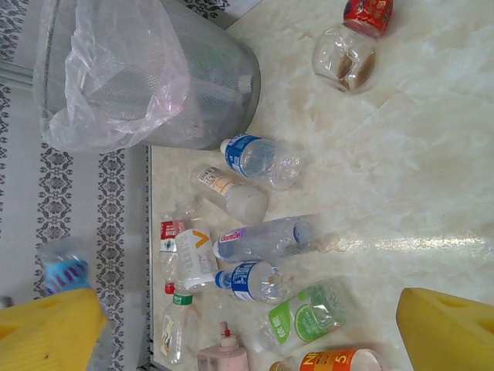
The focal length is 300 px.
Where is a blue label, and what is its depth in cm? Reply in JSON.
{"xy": [234, 151], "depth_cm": 46.7}
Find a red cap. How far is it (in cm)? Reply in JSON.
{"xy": [373, 13], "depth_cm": 33.7}
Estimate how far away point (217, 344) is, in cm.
56.5
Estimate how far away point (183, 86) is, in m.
0.402
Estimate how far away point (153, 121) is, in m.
0.404
